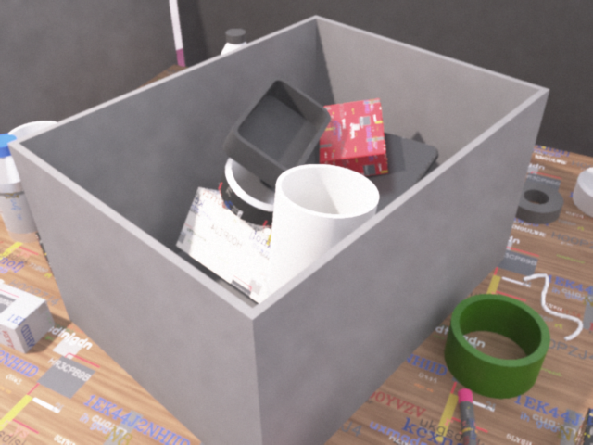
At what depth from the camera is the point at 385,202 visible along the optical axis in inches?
24.33

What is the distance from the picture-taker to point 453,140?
2.268 feet

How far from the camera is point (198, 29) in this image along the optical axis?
1165 millimetres

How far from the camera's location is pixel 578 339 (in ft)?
2.077

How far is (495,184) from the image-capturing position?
0.592 meters

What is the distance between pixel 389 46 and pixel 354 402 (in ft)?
1.275

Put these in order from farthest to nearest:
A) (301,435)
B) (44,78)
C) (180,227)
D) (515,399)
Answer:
(44,78)
(180,227)
(515,399)
(301,435)

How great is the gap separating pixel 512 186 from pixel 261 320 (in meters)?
0.373

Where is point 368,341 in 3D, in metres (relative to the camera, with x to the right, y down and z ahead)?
(0.061, 0.100, 0.518)

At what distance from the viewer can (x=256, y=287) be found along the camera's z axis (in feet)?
2.020

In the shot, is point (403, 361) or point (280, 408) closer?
point (280, 408)

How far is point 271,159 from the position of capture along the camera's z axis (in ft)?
1.834

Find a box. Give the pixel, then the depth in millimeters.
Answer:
(355, 138), 639 millimeters

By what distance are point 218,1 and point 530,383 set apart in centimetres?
84.7

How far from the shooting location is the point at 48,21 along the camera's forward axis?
874mm

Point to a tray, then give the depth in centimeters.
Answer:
[276,131], 61.7 centimeters

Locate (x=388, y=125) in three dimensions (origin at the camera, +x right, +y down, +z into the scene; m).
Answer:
(0.112, -0.118, 0.747)

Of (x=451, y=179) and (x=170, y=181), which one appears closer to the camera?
(x=451, y=179)

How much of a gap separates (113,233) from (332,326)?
17.5cm
